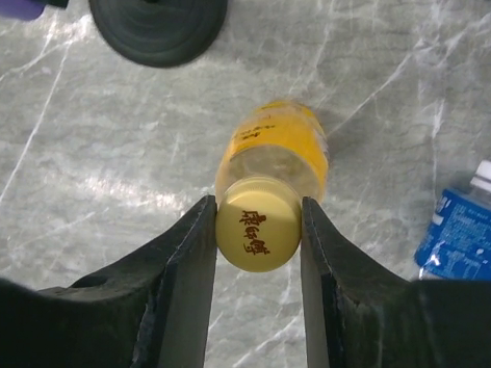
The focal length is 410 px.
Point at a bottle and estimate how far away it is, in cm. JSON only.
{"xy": [479, 238], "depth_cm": 29.8}
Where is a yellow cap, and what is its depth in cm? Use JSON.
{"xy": [259, 224], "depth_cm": 13.7}
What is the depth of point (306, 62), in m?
0.338
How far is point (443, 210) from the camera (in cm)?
31.2
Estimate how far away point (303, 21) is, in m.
0.334
